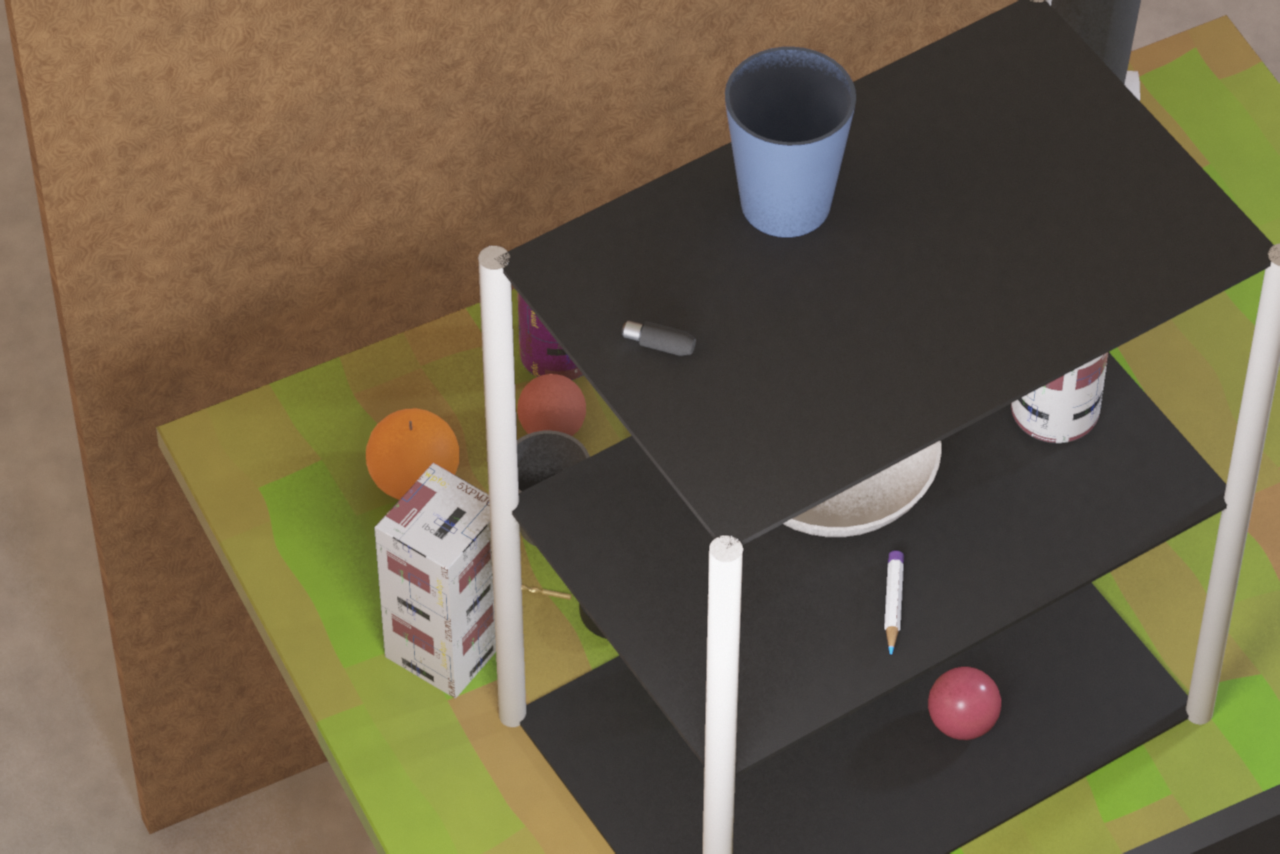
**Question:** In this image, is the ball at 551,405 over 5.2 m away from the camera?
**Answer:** no

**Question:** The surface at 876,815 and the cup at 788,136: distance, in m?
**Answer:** approximately 0.63 m

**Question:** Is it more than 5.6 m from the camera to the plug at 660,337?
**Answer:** no

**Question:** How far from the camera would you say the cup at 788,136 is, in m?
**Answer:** approximately 3.08 m

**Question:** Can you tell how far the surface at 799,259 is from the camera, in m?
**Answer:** approximately 3.06 m

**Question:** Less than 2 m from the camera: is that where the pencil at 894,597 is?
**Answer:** no

